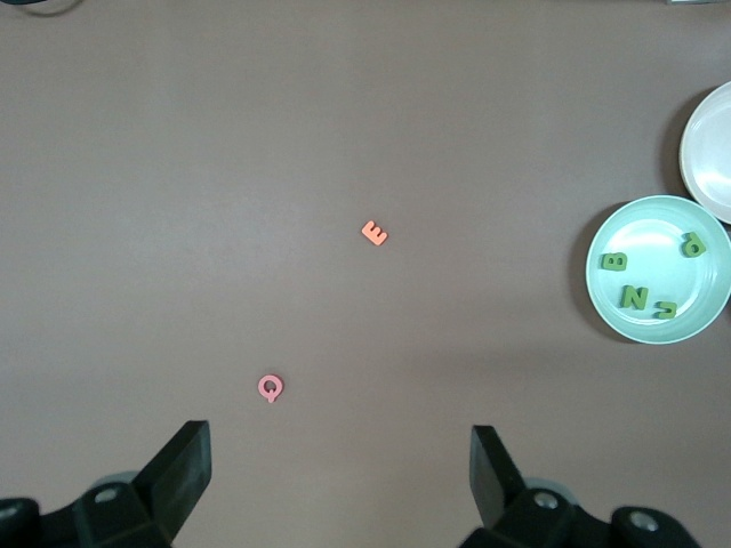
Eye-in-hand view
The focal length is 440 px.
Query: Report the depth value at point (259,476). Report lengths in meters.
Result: 0.626 meters
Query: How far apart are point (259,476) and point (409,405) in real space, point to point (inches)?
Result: 9.3 inches
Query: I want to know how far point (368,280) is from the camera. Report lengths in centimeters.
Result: 61.3 centimeters
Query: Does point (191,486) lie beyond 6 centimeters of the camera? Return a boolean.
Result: True
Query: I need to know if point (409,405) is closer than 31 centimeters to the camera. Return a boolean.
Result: False
